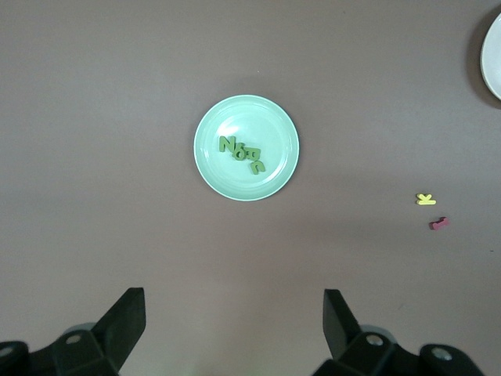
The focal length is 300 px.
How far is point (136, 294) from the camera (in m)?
0.14
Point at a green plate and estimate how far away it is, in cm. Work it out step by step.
Pixel: (246, 148)
Endpoints: (246, 95), (246, 200)
Apparent size = 200 - 95 = 105 px
Actual size ≈ 19.9 cm
Depth = focal length * actual size / apparent size = 300 * 19.9 / 105 = 56.9 cm
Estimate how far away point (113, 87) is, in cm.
58.6
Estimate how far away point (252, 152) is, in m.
0.59
